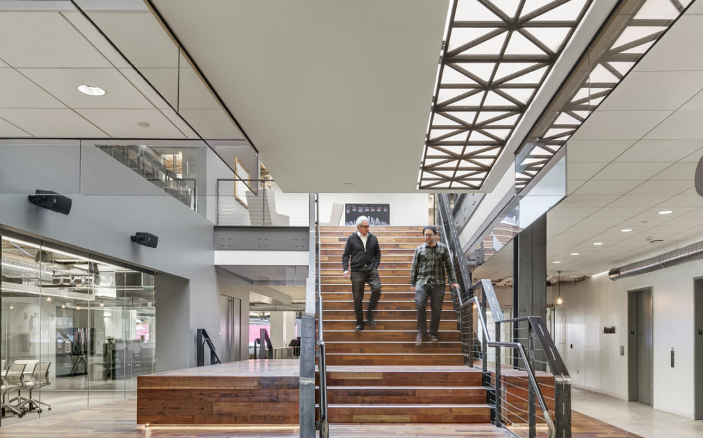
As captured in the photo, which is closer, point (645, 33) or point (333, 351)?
point (645, 33)

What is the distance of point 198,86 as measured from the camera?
13.6 ft

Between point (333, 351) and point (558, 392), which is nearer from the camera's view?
point (558, 392)

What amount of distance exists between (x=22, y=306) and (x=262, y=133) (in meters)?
4.75

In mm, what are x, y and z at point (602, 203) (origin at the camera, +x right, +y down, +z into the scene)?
(3015, -169, 8596)

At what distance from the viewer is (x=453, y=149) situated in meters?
6.24

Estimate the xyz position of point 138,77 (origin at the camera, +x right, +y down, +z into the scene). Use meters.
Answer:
(-1.46, -0.96, 4.50)

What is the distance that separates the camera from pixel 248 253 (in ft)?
43.3

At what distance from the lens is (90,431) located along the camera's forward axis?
6237 mm

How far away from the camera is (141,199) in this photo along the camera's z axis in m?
10.6

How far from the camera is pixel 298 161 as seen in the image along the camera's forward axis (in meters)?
5.90

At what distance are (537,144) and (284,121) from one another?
2.53 metres

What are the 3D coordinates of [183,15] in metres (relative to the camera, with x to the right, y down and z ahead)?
(-0.82, -0.99, 3.24)

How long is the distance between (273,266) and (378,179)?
616cm

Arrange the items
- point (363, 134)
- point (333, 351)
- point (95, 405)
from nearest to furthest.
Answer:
point (363, 134) < point (333, 351) < point (95, 405)

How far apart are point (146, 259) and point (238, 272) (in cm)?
371

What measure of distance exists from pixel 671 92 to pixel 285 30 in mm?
2914

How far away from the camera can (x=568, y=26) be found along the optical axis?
13.2 feet

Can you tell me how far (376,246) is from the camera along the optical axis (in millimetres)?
8198

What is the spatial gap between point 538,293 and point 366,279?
2.33 m

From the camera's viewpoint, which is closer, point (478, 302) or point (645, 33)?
point (645, 33)

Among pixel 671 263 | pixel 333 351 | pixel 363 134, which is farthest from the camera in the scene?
pixel 671 263

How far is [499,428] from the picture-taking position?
19.7 feet
